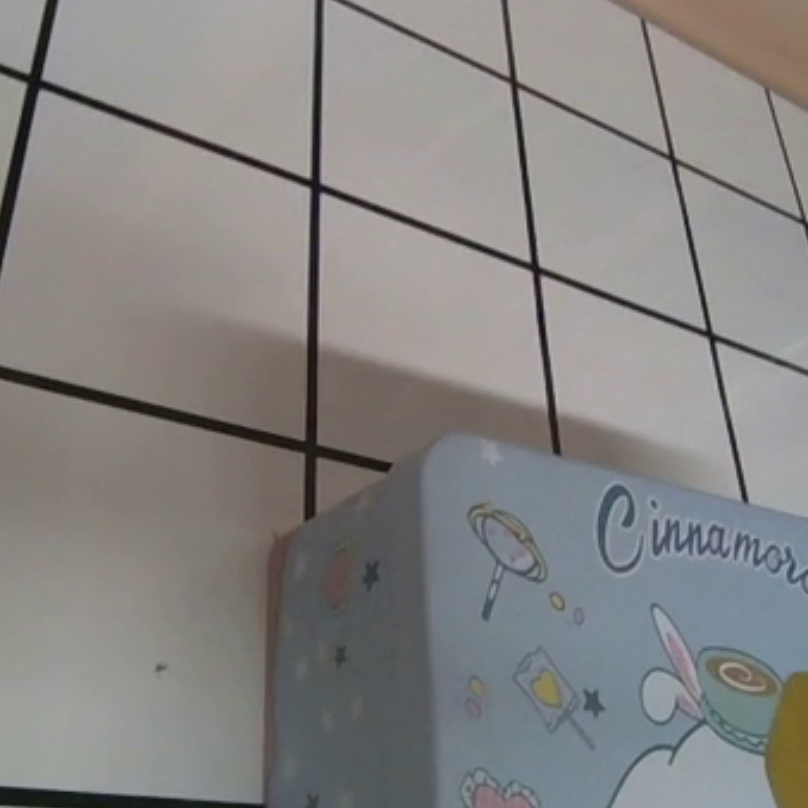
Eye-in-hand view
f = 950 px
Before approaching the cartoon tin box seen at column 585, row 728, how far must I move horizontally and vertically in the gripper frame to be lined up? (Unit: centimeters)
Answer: You'd move 5.8cm to the right and 7.9cm down.
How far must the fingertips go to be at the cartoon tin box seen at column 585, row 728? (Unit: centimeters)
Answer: 12.2cm in a straight line.
